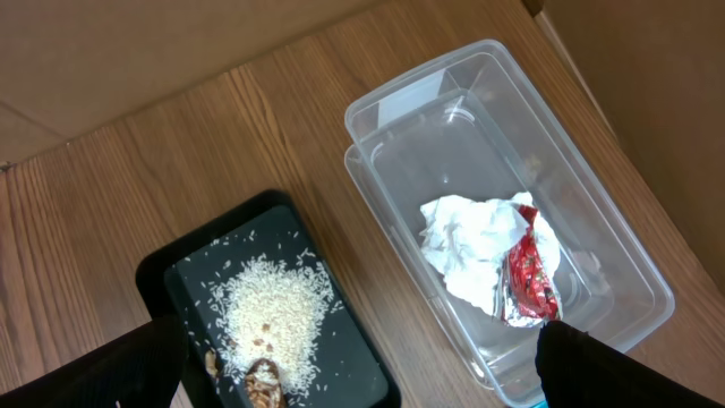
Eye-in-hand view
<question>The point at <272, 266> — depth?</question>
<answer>About 42.5 centimeters</answer>
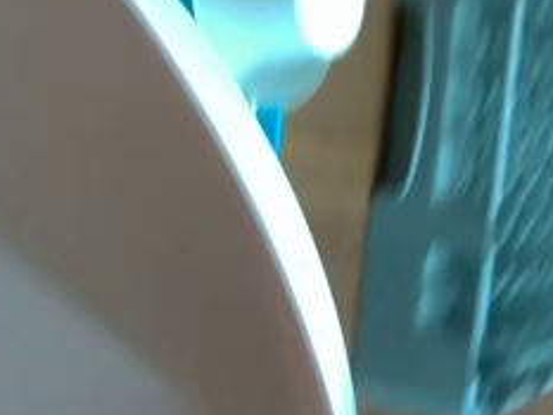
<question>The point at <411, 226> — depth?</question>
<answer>About 57.4 centimeters</answer>
